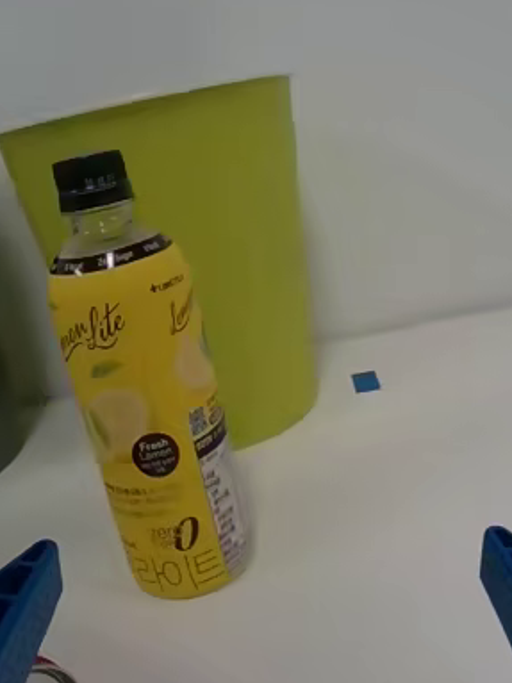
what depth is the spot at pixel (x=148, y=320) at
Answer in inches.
11.3
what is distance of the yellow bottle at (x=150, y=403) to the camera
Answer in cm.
29.8
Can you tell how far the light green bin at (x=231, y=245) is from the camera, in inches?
16.8
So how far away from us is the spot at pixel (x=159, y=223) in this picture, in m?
0.408
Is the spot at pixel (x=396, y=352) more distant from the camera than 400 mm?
yep
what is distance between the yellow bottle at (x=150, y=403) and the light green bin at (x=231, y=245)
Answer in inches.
6.2
